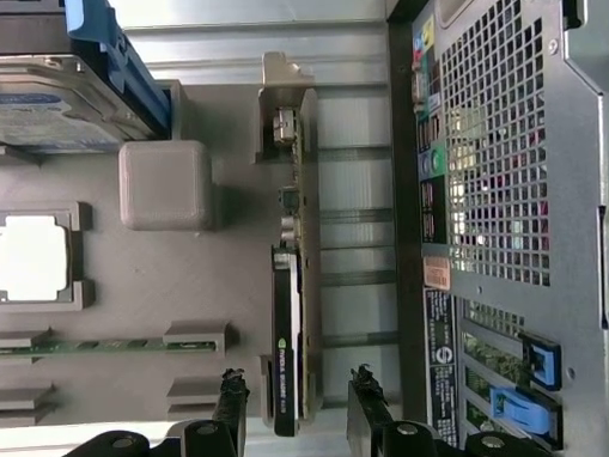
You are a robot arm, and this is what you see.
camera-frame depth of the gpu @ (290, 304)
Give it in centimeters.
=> 21.8 centimeters
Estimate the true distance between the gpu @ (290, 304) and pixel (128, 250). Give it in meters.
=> 0.124 meters
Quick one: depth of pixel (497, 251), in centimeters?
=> 20.1 centimeters
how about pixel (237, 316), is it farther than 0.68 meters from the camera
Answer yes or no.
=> no
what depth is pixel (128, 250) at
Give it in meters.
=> 0.284 meters
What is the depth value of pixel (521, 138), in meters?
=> 0.181 meters
